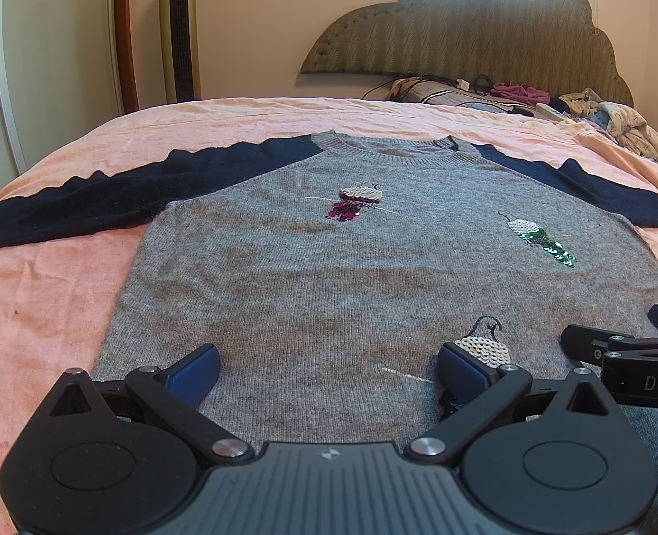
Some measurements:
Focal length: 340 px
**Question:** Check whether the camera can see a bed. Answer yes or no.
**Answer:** yes

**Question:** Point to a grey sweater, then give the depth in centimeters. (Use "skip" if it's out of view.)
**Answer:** (334, 283), 18 cm

